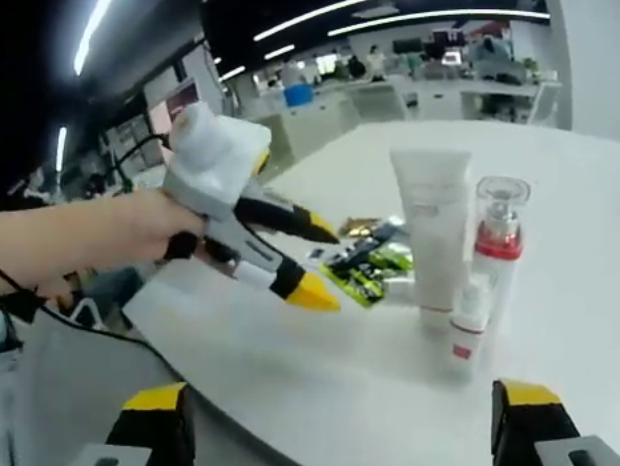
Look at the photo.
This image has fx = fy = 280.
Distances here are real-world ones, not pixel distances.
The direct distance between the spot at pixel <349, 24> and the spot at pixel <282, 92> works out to 2.35 metres.
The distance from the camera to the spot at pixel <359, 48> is 4.14 metres.
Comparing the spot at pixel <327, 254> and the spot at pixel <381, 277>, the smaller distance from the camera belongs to the spot at pixel <381, 277>.
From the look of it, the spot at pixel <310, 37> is 4.17 metres from the camera.
